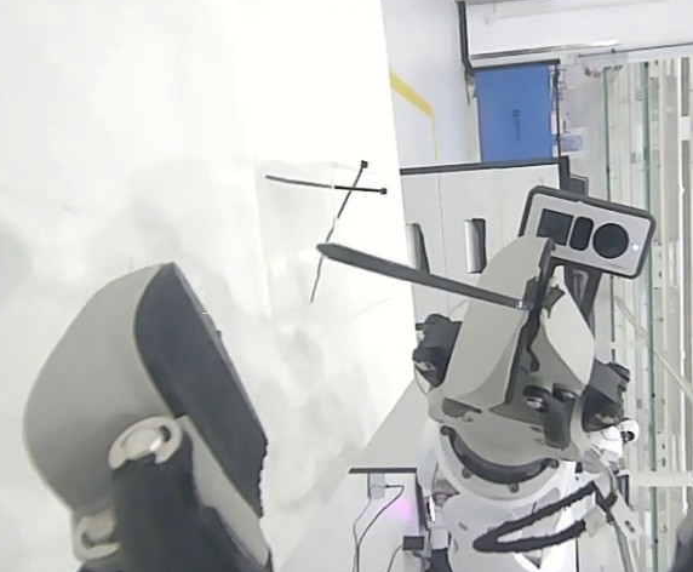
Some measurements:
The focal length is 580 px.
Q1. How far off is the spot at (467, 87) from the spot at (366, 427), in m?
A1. The real-world distance between the spot at (366, 427) and the spot at (467, 87) is approximately 4.227m.

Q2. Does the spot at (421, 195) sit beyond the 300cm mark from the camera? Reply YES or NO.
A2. NO

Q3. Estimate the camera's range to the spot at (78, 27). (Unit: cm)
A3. Along the camera's viewing axis, the spot at (78, 27) is 21.1cm out.

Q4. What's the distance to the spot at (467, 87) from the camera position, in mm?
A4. The spot at (467, 87) has a depth from the camera of 4226mm.

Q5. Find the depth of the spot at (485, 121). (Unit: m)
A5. In this image, the depth of the spot at (485, 121) is roughly 4.096m.

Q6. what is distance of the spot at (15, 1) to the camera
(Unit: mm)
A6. Relative to the camera, the spot at (15, 1) sits at a depth of 188mm.

